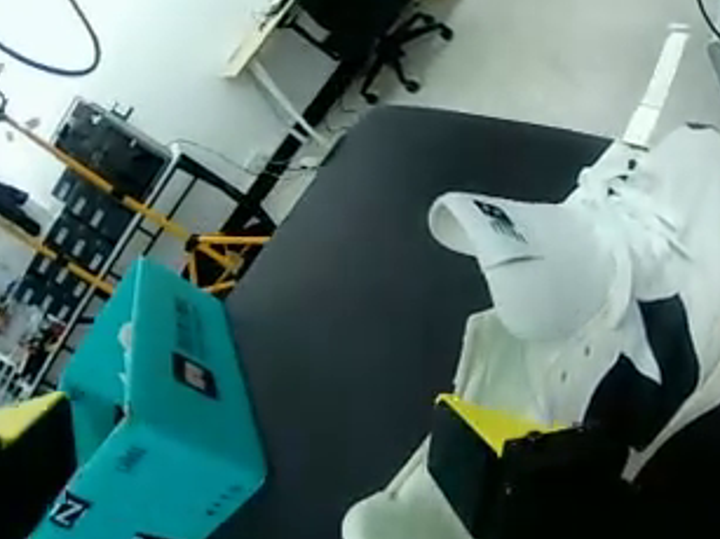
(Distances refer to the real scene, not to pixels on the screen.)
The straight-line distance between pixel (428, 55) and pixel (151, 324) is 2.49 meters.
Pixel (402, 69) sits 2.71 meters from the camera.
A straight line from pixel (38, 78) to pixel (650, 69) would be 3.24 meters long.
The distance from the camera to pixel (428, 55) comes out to 2.58 meters.
